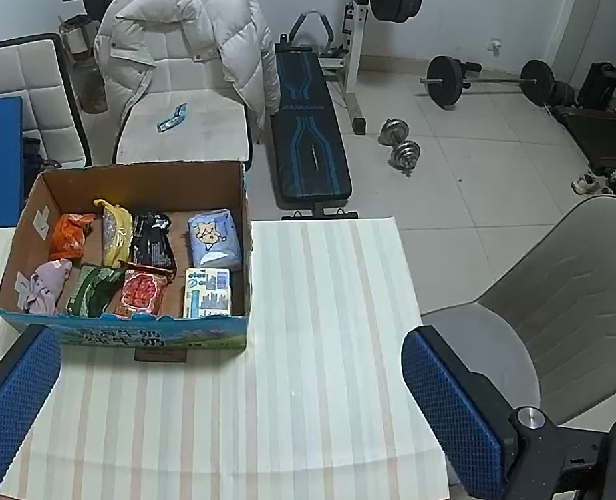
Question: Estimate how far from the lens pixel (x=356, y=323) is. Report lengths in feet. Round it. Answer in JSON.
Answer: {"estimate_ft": 2}

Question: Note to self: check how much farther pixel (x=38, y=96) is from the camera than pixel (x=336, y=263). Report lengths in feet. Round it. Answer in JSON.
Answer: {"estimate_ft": 1}

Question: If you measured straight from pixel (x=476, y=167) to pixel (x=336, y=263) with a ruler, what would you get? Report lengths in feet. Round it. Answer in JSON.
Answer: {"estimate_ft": 5}

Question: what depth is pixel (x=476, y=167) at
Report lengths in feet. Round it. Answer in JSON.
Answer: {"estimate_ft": 6}

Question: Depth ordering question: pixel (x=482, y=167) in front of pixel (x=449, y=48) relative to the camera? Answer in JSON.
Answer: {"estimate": true}

